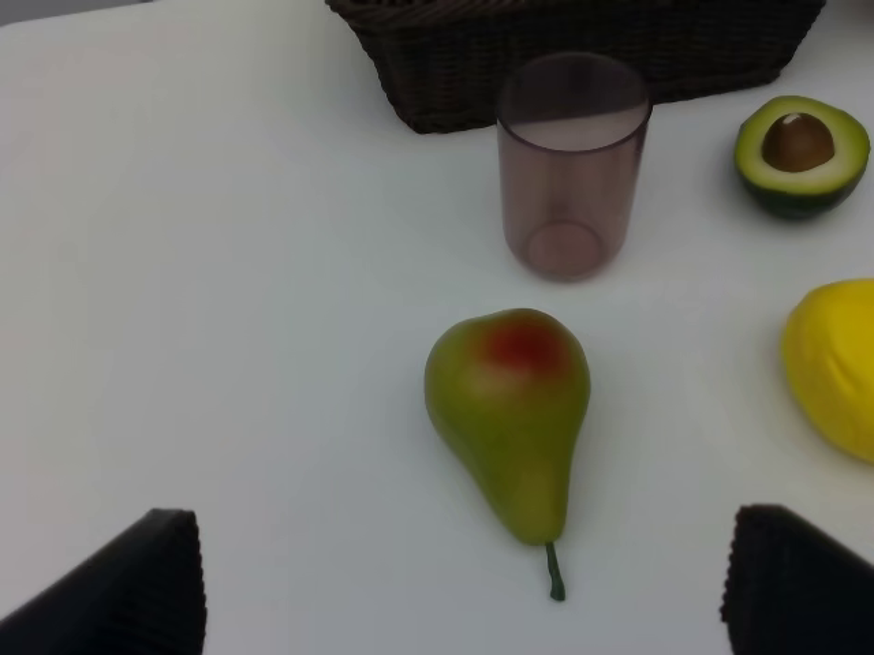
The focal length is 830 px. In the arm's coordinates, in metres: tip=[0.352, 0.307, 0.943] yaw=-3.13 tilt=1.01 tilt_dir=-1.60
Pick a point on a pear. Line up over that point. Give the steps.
Pear: pixel (507, 416)
Where the gripper would land: below the image
Error right in the image ≈ 0.034 m
Error up in the image ≈ 0.116 m
Image right, in the arm's axes = (cos(yaw), sin(yaw)) = (cos(-3.13), sin(-3.13)) = (-1.000, -0.012)
Image up, in the arm's axes = (-sin(yaw), cos(yaw)) = (0.012, -1.000)
Move = error right × image right + error up × image up = 0.034 × (-1.000, -0.012) + 0.116 × (0.012, -1.000) = (-0.033, -0.116) m
Target = tip + move = (0.352, 0.307) + (-0.033, -0.116) = (0.319, 0.191) m
Length of the move = √((-0.033)² + (-0.116)²) = 0.121 m
Lined up before the move (within 0.02 m)? 0.121 ≥ 0.02, so no
